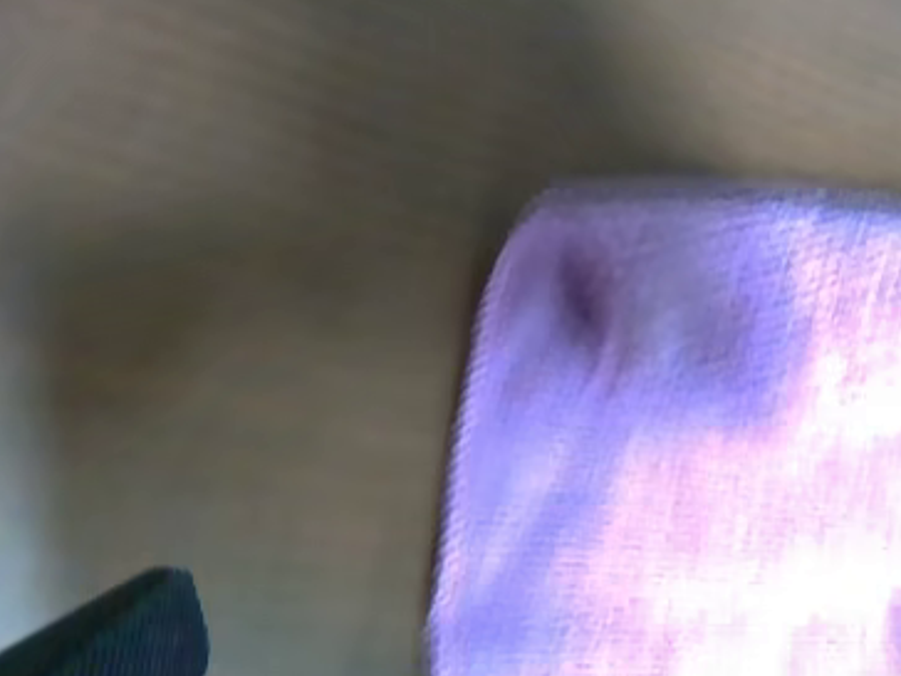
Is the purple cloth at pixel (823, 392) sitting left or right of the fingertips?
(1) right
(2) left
(1) right
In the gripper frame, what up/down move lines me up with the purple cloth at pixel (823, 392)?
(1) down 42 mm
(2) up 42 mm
(1) down 42 mm
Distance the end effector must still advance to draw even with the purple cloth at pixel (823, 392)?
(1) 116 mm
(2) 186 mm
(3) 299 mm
(1) 116 mm
